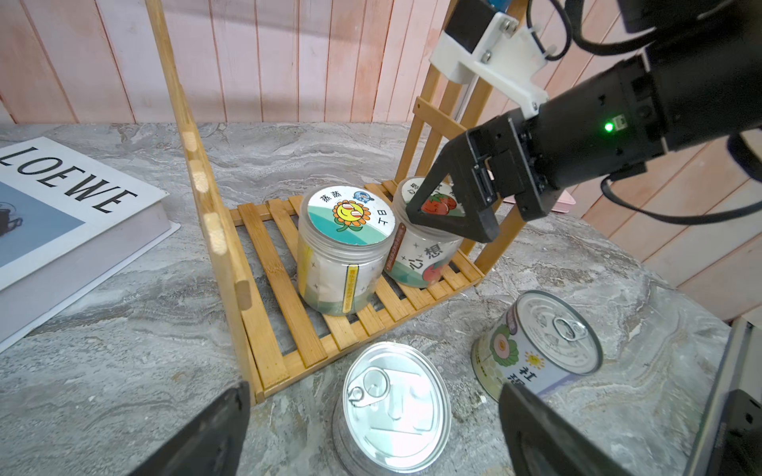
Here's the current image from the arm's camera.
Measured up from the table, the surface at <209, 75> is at 0.058 m.
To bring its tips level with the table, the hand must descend 0.145 m.
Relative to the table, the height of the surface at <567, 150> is 0.200 m.
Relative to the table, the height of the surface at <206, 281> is 0.000 m.
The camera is 0.245 m above the table.
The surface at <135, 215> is 0.041 m above the table.
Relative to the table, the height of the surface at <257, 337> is 0.025 m.
